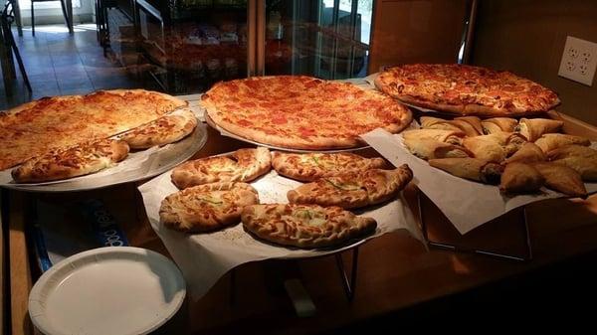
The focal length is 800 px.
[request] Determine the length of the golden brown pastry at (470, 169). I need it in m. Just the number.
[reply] 0.13
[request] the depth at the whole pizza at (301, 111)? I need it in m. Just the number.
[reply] 1.77
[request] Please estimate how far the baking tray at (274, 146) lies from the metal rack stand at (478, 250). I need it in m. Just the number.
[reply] 0.43
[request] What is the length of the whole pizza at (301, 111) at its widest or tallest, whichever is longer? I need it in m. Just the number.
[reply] 0.46
